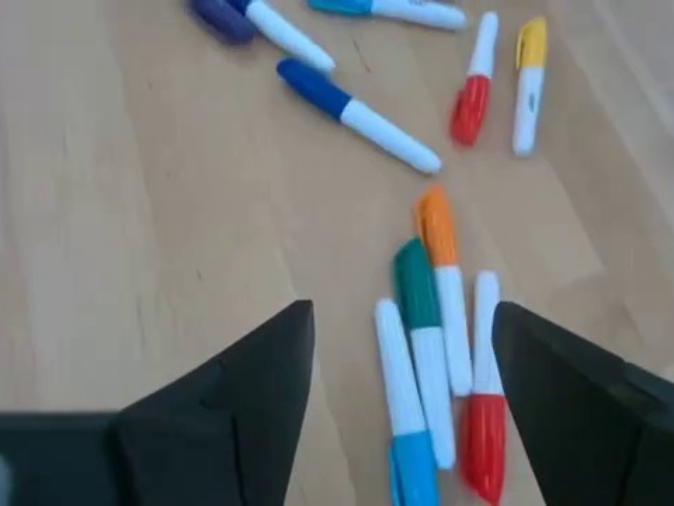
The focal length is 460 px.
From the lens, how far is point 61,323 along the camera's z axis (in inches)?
6.76

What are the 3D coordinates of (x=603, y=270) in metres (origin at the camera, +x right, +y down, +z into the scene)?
(0.124, 0.008, 0.205)

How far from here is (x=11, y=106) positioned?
20.0cm

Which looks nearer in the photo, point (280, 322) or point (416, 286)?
point (280, 322)

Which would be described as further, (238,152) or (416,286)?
(238,152)

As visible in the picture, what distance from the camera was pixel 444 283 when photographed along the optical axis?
18.3 cm

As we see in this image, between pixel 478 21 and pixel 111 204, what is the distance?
0.213 meters

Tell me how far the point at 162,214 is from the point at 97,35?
0.099 m

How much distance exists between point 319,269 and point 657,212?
174 mm

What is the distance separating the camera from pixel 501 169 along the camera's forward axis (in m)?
0.218

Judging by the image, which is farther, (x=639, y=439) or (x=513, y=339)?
(x=513, y=339)

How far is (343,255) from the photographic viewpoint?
0.194 m

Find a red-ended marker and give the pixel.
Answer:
[482,401]

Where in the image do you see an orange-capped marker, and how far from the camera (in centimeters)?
[441, 281], 18.4 centimeters

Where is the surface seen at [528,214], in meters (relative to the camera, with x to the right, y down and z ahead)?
(0.091, -0.018, 0.211)

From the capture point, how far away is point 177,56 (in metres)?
0.219

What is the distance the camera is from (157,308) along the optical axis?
0.582 feet

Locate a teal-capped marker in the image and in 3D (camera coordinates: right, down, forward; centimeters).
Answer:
(416, 338), at (3.1, 3.3, 17.5)

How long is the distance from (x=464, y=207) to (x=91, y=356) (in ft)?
0.536

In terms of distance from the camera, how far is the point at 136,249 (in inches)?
7.27
